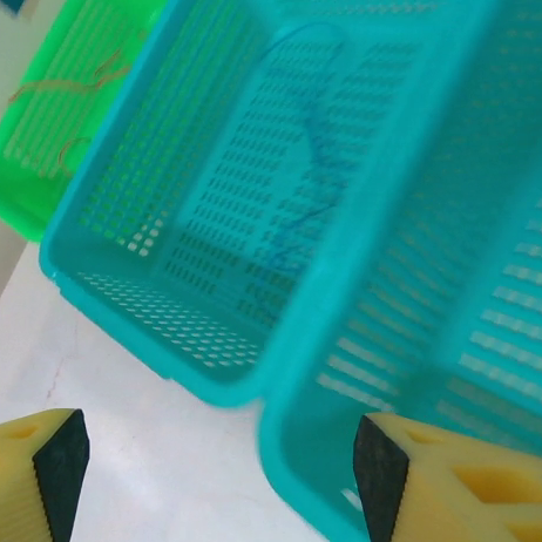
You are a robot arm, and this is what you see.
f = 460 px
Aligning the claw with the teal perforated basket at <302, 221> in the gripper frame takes 7 centimeters right and 6 centimeters down.
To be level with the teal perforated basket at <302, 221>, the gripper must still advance 28 centimeters.
